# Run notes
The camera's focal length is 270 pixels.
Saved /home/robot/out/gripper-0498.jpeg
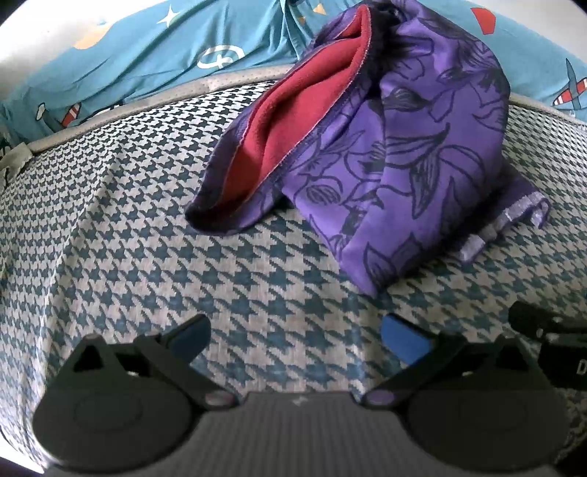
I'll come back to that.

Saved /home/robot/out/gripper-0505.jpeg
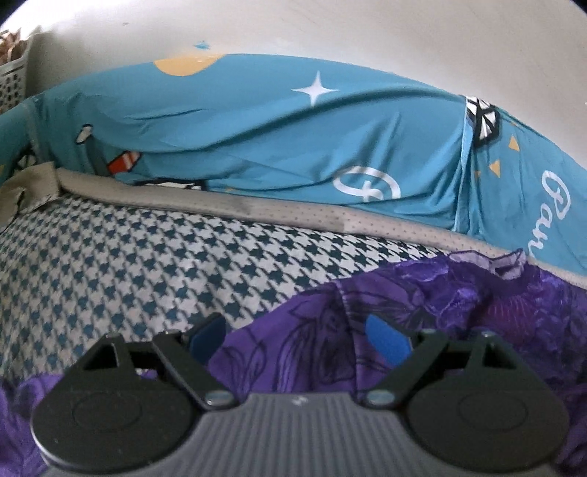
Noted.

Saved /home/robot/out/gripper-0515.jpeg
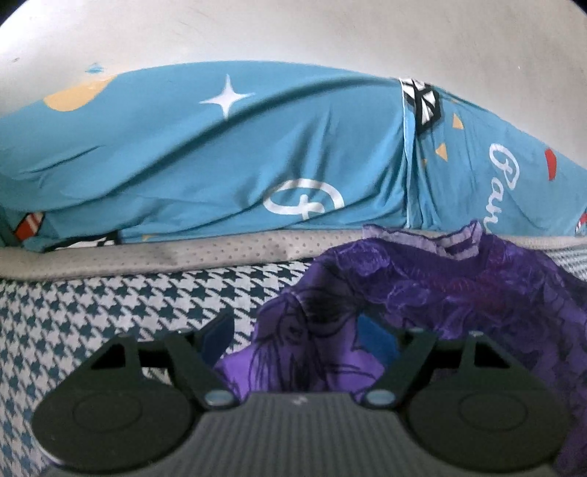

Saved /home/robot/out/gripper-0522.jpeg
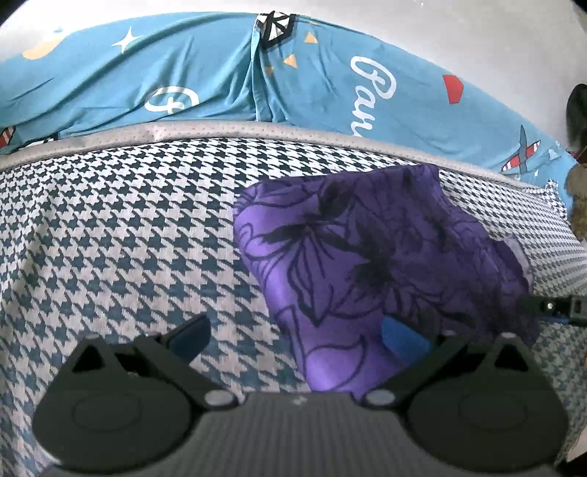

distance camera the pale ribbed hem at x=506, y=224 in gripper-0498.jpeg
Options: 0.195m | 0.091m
0.195m
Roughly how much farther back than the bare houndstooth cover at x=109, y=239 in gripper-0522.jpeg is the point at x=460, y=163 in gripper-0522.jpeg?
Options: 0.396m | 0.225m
0.225m
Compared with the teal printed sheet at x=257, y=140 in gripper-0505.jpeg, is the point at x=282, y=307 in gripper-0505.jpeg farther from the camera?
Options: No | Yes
No
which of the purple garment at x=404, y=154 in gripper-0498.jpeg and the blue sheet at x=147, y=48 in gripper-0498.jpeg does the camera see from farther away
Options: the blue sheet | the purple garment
the blue sheet
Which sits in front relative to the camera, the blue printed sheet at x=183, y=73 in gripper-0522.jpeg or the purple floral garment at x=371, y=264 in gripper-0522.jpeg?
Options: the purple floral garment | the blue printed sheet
the purple floral garment
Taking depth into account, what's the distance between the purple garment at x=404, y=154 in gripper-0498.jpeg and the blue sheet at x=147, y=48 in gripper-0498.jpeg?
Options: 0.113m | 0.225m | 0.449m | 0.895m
0.449m
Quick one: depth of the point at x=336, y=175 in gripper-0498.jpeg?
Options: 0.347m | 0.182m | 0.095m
0.182m
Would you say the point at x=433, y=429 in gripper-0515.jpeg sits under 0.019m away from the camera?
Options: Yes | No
No
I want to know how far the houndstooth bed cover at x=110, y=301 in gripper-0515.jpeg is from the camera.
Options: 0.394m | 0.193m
0.193m
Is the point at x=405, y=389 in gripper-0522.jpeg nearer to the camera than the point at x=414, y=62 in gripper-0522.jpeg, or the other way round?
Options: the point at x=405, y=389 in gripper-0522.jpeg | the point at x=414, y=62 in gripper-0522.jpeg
the point at x=405, y=389 in gripper-0522.jpeg
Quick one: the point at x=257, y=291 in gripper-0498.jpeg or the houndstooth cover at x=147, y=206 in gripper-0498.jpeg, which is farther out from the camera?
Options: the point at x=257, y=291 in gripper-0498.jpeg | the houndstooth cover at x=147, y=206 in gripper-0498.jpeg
the houndstooth cover at x=147, y=206 in gripper-0498.jpeg
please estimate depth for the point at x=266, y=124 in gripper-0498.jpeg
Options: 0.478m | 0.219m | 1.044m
0.219m
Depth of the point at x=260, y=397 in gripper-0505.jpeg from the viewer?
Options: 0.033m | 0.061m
0.061m
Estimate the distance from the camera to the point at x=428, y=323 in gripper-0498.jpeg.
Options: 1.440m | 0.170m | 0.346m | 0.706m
0.170m
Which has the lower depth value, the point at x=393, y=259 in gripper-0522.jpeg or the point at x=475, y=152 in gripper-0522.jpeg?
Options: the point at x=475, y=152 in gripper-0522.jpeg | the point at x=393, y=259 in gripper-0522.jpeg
the point at x=393, y=259 in gripper-0522.jpeg
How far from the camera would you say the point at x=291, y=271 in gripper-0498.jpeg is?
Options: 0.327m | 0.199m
0.199m
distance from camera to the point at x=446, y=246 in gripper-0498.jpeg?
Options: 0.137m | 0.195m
0.195m
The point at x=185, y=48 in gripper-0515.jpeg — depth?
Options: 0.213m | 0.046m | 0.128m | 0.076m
0.213m
